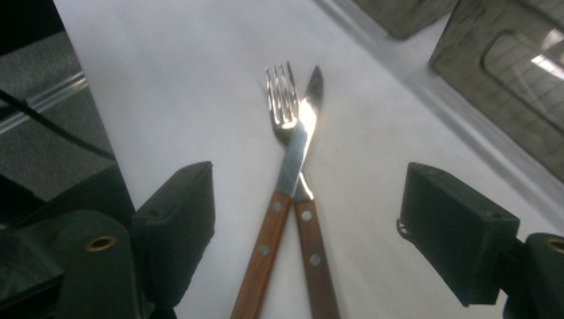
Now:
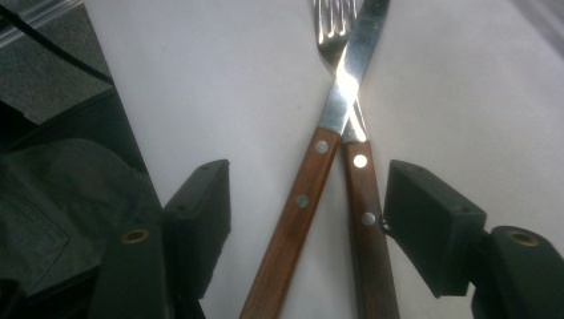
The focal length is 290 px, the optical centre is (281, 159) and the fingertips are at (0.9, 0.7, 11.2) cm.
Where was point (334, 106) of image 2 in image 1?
[287, 174]
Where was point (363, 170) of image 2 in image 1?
[309, 223]
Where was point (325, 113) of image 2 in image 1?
[280, 180]
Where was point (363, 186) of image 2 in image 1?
[310, 235]
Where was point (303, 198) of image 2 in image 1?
[265, 247]
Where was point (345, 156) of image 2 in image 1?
[296, 212]
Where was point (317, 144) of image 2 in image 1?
[274, 205]
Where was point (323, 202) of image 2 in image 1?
[282, 249]
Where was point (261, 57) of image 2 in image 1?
[231, 141]
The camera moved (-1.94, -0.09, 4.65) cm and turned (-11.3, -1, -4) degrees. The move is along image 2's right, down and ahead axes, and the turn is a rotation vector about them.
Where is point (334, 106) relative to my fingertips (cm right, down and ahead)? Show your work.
In image 1: (287, 174)
Lens distortion: small
Without the rotation = (287, 174) rotated by (11.3, 1, 4) degrees = (293, 117)
Shift in x = 293 - 334 = -41 px
Pixels from centre = 293 - 281 = 12 px
Depth = (focal length * move right - pixels from centre * move ahead) / shift = (290 * (-1.94) - 12 * 4.65) / (-41) = (-562.6 - 55.8) / (-41) = -618.4 / (-41) = 15.1 cm
Right of the camera = (x - centre x) * depth / focal length = (334 - 281) * 15.1 / 290 = 2.8 cm
Down from the camera = (y - centre y) * depth / focal length = (106 - 159) * 15.1 / 290 = -2.8 cm
Offset = (right, down, depth) - fingertips = (2.8, -2.8, 15.1) - (0.9, 0.7, 11.2) = (1.9, -3.5, 3.9) cm
Between the fingers? no
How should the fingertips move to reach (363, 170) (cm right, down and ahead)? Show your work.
In image 1: (309, 223)
Lens distortion: small
Without the rotation = (309, 223) rotated by (11.3, 1, 4) degrees = (311, 167)
Shift in x = 311 - 363 = -52 px
Pixels from centre = 311 - 281 = 30 px
Depth = (focal length * move right - pixels from centre * move ahead) / shift = (290 * (-1.94) - 30 * 4.65) / (-52) = (-562.6 - 139.5) / (-52) = -702.1 / (-52) = 13.5 cm
Right of the camera = (x - centre x) * depth / focal length = (363 - 281) * 13.5 / 290 = 3.8 cm
Down from the camera = (y - centre y) * depth / focal length = (170 - 159) * 13.5 / 290 = 0.5 cm
Offset = (right, down, depth) - fingertips = (3.8, 0.5, 13.5) - (0.9, 0.7, 11.2) = (2.9, -0.2, 2.3) cm
Between the fingers? no
